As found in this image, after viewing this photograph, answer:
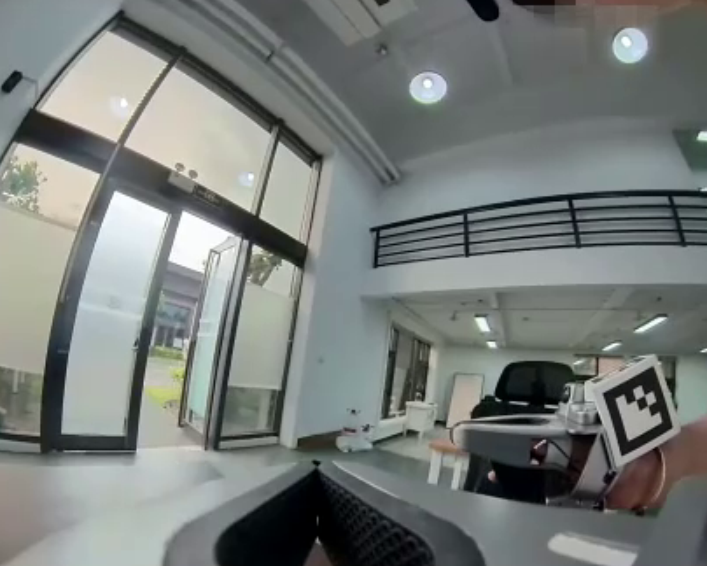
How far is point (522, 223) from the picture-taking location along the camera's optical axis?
134.04 inches

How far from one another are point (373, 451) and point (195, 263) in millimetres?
3396

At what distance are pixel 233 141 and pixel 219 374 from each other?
2.710 m

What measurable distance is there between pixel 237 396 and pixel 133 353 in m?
1.228

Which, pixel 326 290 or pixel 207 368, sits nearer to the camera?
pixel 207 368

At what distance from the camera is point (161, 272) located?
2.041 meters

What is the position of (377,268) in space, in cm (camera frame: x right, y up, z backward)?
(38.1, 22.9, -432.6)

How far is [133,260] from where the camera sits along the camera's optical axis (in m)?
1.861

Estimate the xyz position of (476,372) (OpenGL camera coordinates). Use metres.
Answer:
(3.173, -2.151, -6.236)

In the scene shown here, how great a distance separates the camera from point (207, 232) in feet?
9.243

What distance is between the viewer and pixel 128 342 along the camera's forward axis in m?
1.724

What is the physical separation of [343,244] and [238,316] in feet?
6.343

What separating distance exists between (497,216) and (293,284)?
3.007 metres

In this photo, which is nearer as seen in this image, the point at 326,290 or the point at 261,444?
the point at 261,444

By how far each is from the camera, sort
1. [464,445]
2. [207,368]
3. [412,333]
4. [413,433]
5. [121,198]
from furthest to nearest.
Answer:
1. [412,333]
2. [413,433]
3. [207,368]
4. [121,198]
5. [464,445]

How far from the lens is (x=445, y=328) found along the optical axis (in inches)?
243.35

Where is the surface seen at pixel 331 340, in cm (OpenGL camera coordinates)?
(-29.3, -78.8, -354.9)

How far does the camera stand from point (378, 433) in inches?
167.23

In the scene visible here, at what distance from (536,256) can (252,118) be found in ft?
13.068

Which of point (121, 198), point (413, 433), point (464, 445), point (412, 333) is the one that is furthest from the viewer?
point (412, 333)

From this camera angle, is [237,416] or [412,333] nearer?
[237,416]

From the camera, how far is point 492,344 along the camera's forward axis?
19.611 feet

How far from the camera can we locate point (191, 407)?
2.443 metres
